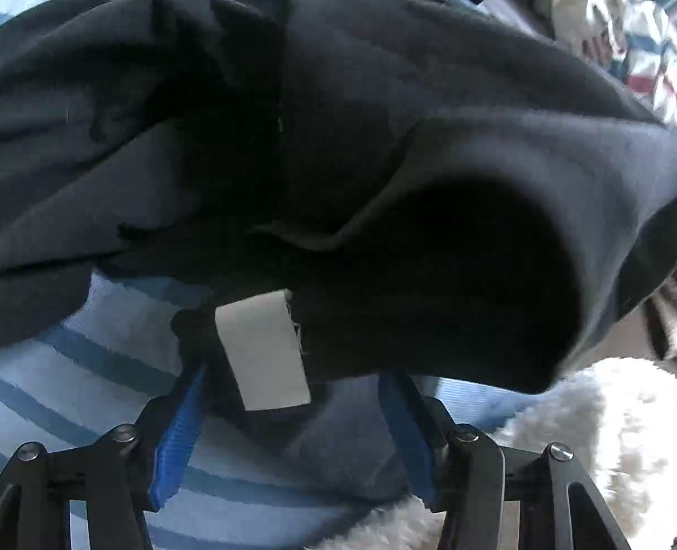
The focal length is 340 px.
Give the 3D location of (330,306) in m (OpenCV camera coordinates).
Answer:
(-0.002, 0.008, 0.095)

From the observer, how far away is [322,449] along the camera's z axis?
136mm

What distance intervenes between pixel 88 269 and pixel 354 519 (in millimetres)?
170

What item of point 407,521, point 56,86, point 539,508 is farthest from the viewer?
point 407,521

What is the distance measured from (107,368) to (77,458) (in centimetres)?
6.9

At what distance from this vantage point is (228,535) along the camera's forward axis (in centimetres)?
12.0

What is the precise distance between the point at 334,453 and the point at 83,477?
10.5cm

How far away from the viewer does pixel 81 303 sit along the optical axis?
0.115m

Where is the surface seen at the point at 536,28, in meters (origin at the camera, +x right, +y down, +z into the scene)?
(0.308, -0.358, 0.351)

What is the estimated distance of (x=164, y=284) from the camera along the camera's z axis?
0.430 ft

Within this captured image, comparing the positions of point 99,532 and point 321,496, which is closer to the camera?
point 99,532

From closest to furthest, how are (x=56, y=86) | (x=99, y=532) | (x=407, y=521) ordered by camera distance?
(x=99, y=532) → (x=56, y=86) → (x=407, y=521)

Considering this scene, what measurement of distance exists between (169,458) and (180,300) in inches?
3.04

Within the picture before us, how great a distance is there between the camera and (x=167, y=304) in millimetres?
131

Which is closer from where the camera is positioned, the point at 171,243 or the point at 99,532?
the point at 99,532

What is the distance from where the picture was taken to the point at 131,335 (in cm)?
12.4

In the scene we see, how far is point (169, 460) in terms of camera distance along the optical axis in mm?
69

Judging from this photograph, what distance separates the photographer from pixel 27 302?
97mm

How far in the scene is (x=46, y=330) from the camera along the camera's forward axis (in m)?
0.105

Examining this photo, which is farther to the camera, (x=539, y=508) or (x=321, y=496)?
(x=321, y=496)

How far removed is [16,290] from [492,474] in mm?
170

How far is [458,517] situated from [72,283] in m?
0.151

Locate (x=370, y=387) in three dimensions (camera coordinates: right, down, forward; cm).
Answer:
(1.4, 4.5, 13.6)
